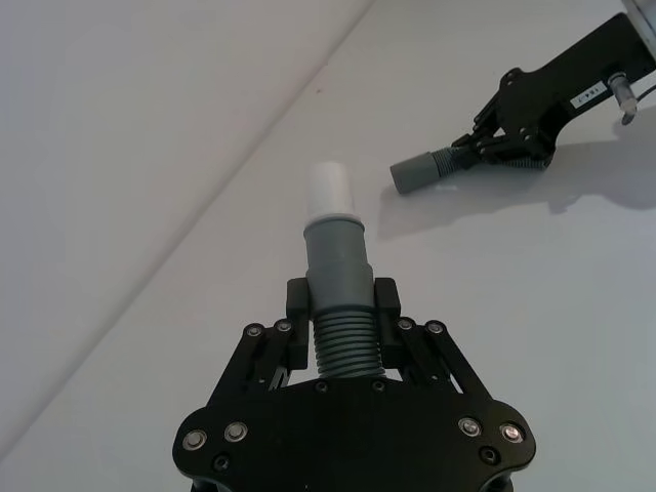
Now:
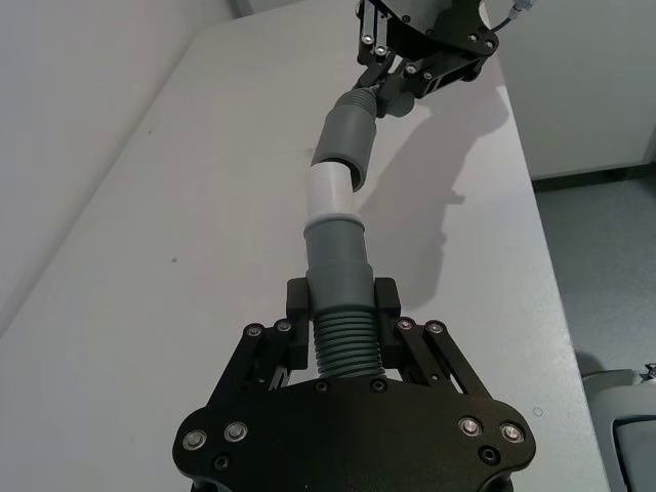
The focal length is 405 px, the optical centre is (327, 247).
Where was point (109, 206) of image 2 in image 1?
[275, 160]
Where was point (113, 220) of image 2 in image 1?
[276, 174]
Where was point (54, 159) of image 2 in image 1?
[237, 111]
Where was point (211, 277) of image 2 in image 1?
hidden
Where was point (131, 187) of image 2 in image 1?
[296, 144]
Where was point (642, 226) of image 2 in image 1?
out of view
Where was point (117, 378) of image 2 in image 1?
[260, 317]
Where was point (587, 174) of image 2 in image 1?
out of view
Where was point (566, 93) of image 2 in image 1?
out of view
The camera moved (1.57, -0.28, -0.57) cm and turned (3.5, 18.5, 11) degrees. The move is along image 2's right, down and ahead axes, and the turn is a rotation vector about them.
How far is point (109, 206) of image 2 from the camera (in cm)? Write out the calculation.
Same point in image 1: (275, 160)
Lens distortion: small
With the camera's turn undone = (275, 160) rotated by (-3.5, -18.5, -11) degrees = (118, 204)
Shift in x = 118 − 109 = 9 px, too small to triangulate
Depth ≈ 48.6 cm
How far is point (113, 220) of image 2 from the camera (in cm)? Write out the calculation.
Same point in image 1: (276, 174)
Lens distortion: small
With the camera's turn undone = (276, 174) rotated by (-3.5, -18.5, -11) degrees = (122, 219)
Shift in x = 122 − 113 = 9 px, too small to triangulate
Depth ≈ 46.4 cm
